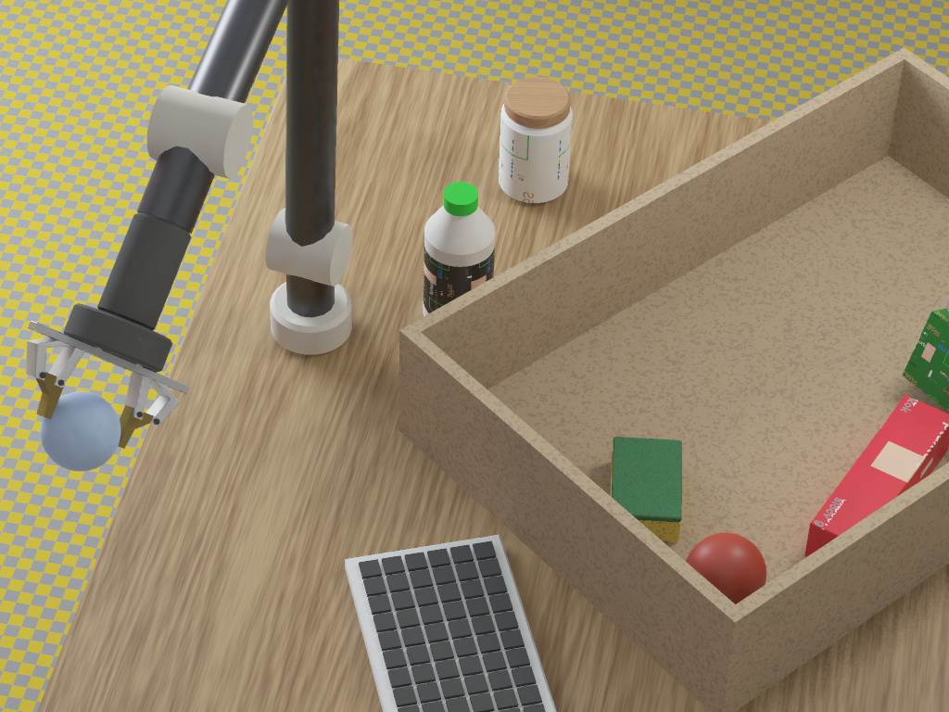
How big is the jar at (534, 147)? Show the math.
Actual size ≈ 11.7 cm
Opposite edges: (531, 202), (539, 77)
Size in pixels = √((539 − 531)² + (202 − 77)²) = 125 px
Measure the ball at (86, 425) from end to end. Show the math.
Actual size ≈ 5.5 cm
Opposite edges: (55, 462), (107, 402)
Size in pixels = √((107 − 55)² + (462 − 402)²) = 79 px
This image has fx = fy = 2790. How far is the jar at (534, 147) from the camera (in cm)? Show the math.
Depth = focal length × actual size / size in pixels = 2790 × 11.7 / 125 = 261.1 cm
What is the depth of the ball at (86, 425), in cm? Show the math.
Depth = focal length × actual size / size in pixels = 2790 × 5.5 / 79 = 194.2 cm
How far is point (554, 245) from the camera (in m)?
2.383
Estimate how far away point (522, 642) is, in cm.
220.7
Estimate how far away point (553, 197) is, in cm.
259.4
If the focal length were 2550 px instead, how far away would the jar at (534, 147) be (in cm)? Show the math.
Depth = focal length × actual size / size in pixels = 2550 × 11.7 / 125 = 238.7 cm
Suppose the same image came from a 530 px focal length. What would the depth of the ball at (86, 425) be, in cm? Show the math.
Depth = focal length × actual size / size in pixels = 530 × 5.5 / 79 = 36.9 cm
